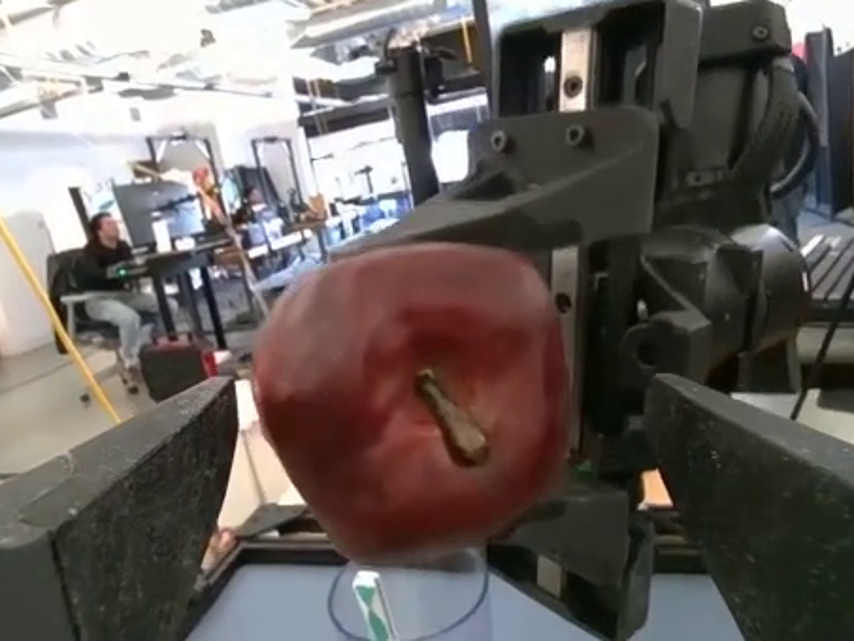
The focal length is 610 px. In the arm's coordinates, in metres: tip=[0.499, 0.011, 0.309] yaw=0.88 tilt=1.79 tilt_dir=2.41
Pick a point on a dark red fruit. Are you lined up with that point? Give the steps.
Dark red fruit: pixel (413, 400)
Where the gripper would land, going straight down: (446, 414)
Offset right in the image: about -0.005 m
Offset up in the image: about -0.009 m (measured in the arm's xy plane; from this camera angle, the point appears above the landing spot)
Image right, in the arm's axes = (cos(yaw), sin(yaw)) = (cos(0.88), sin(0.88)) = (0.637, 0.771)
Image up, in the arm's axes = (-sin(yaw), cos(yaw)) = (-0.771, 0.637)
Move = offset right * image right + offset up * image up = -0.005 * (0.637, 0.771) + (-0.009) * (-0.771, 0.637) = (0.004, -0.010) m
Target = tip + move = (0.499, 0.011) + (0.004, -0.010) = (0.503, 0.001) m
Distance to move = sqrt(0.004^2 + (-0.010)^2) = 0.011 m
Lined up (within 0.02 m)? 0.011 < 0.02, so yes
